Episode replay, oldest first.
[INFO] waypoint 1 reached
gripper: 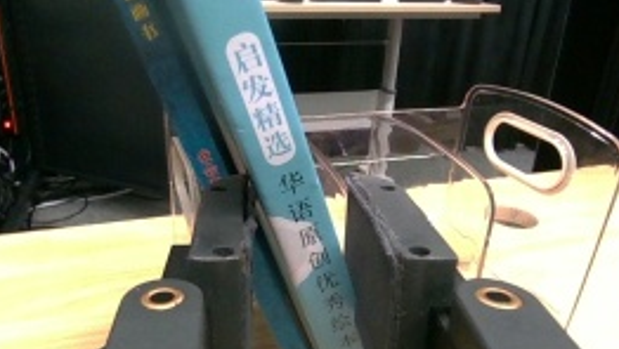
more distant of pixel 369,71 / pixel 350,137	pixel 369,71
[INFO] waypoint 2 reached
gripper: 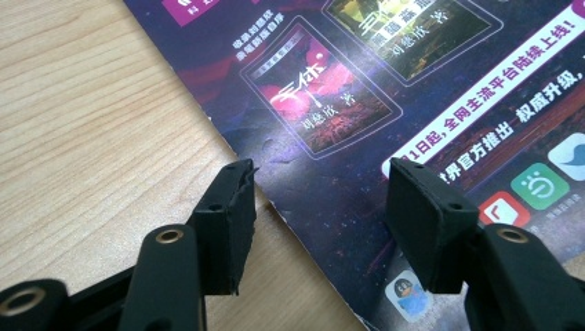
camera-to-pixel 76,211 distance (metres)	0.11
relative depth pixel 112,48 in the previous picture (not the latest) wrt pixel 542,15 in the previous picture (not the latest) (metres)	-0.95
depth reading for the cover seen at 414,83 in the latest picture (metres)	0.11
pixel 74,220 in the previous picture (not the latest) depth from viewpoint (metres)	1.73
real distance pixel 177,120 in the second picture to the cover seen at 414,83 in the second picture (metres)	0.10
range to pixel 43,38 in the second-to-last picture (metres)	1.66
